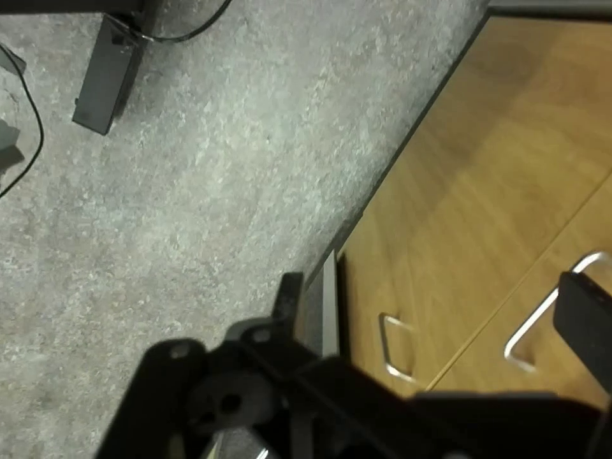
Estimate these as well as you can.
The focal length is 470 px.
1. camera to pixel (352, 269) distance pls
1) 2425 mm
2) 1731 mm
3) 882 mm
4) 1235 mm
3
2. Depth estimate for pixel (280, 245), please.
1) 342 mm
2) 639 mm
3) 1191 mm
3
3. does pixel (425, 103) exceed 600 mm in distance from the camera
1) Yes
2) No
1
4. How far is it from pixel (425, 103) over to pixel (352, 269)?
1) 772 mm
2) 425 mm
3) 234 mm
2
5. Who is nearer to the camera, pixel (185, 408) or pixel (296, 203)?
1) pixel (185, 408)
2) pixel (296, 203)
1
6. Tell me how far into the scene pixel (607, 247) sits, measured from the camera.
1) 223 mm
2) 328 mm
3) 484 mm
2
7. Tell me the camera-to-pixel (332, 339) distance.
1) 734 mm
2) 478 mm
1
